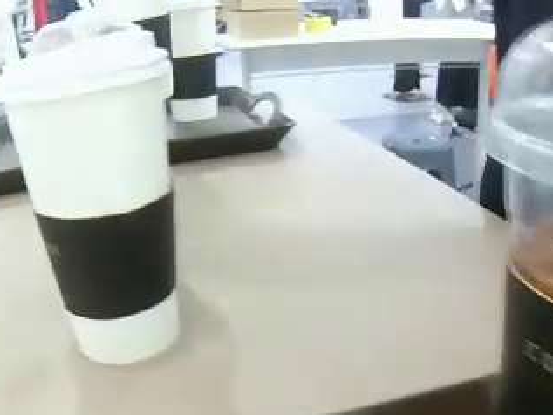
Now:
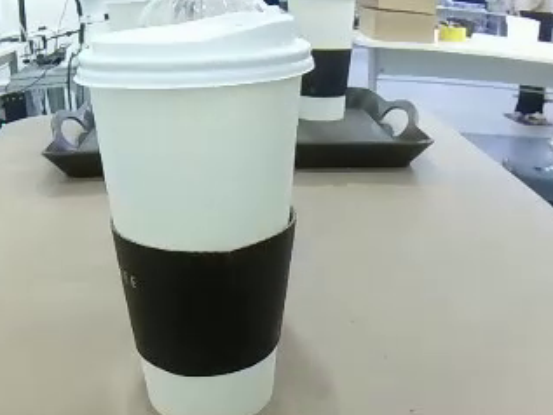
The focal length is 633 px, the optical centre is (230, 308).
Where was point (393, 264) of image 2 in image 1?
[268, 225]
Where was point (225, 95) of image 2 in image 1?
[108, 97]
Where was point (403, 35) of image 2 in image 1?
[270, 33]
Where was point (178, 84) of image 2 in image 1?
[74, 93]
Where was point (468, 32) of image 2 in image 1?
[333, 20]
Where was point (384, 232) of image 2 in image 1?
[259, 203]
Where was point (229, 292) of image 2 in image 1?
[130, 245]
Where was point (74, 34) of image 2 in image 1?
out of view
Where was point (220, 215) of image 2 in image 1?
[115, 186]
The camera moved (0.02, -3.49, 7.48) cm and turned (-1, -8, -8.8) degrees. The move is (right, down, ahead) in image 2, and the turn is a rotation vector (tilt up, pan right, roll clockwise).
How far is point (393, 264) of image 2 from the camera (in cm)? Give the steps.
Same point in image 1: (268, 225)
Lens distortion: small
With the camera's turn undone = (268, 225) rotated by (1, 8, 8.8) degrees = (371, 226)
Parallax in y = 226 - 264 = -38 px
Pixels from centre = 226 - 308 = -82 px
Depth = (focal length * move down - pixels from centre * move ahead) / parallax = (633 * (-3.49) - (-82) * 7.48) / (-38) = (-2209.17 - (-613.36)) / (-38) = -1595.81 / (-38) = 42.0 cm
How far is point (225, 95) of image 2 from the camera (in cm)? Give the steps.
Same point in image 1: (108, 97)
Lens distortion: too large to triangulate
Estimated depth ~ 19.7 cm
